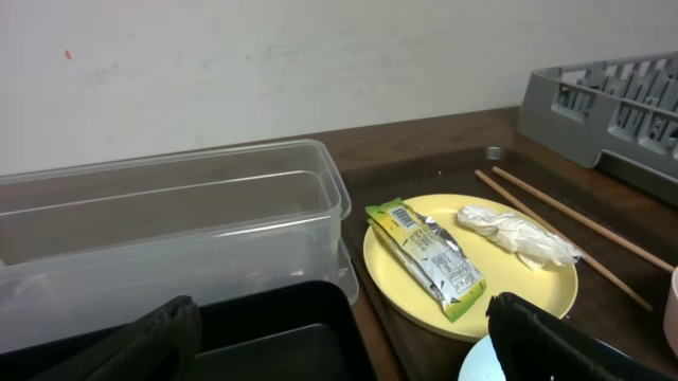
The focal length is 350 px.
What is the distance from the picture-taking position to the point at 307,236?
0.250 metres

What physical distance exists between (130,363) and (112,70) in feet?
1.780

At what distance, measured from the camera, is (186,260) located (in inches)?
9.31

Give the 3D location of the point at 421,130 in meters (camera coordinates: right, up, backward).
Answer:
(0.139, 0.106, -0.604)

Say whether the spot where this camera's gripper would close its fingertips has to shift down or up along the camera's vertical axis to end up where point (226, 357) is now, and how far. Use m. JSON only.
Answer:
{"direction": "down", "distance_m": 0.089}

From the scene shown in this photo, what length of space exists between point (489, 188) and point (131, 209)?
1.326 ft

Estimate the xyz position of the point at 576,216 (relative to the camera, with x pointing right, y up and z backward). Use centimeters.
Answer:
(25.8, -2.8, -37.4)

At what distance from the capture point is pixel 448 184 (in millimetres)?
447

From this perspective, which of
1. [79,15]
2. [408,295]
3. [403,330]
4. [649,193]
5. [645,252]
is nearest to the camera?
[403,330]

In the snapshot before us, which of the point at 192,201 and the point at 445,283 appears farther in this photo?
the point at 192,201

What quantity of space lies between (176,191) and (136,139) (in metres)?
0.276

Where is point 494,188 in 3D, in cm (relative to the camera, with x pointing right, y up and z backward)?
(19.2, 0.3, -43.2)

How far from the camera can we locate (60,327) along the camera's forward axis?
9.38 inches

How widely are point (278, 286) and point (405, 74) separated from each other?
0.453 meters

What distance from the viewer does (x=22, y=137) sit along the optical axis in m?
0.499

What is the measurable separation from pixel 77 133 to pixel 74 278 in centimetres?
39.5

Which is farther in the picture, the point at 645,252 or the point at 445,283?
the point at 645,252

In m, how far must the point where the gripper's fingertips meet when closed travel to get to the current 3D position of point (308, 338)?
0.189

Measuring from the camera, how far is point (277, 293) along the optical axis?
10.13 inches

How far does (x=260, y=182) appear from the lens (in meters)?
0.348

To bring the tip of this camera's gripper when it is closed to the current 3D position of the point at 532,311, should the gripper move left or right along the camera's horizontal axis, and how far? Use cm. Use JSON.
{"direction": "right", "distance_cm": 4.5}

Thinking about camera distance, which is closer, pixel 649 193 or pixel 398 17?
pixel 649 193

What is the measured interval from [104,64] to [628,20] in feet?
2.997

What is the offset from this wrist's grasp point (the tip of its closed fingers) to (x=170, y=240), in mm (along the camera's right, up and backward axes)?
(-111, 1, -128)

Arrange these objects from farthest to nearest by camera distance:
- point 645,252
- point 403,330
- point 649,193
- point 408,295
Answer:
1. point 649,193
2. point 645,252
3. point 408,295
4. point 403,330

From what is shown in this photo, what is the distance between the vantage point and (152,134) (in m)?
0.542

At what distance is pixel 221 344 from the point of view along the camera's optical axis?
0.851 feet
